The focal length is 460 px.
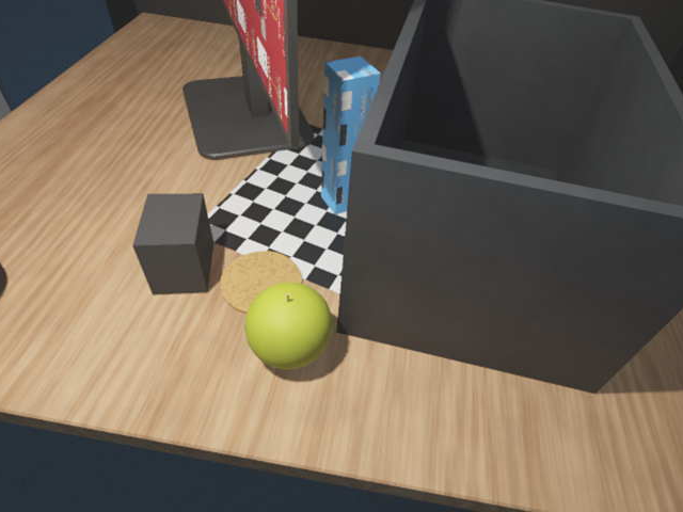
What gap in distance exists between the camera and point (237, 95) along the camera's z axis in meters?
0.750

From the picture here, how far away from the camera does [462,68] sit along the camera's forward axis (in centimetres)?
60.6

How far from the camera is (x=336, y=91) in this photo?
471 millimetres

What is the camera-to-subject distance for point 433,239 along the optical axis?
34.2 cm

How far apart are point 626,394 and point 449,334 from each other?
0.189 meters

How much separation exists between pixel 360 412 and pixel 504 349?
0.145 metres

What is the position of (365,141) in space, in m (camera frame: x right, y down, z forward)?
(0.017, -0.079, 0.313)

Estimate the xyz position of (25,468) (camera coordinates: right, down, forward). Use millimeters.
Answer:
(-644, 434, 957)

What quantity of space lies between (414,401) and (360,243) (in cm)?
16.3

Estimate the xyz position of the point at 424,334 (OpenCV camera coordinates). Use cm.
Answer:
(7.9, 7.5, 43.2)

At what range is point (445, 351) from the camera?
1.454 ft

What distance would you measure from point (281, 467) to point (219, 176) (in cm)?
38.9

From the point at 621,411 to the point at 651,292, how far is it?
159 mm

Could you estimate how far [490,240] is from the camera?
32.9cm

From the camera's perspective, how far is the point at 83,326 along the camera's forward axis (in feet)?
1.496

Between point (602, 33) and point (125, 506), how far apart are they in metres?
1.128

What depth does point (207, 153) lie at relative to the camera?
2.100 feet

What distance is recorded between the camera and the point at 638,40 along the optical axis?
48.1 centimetres
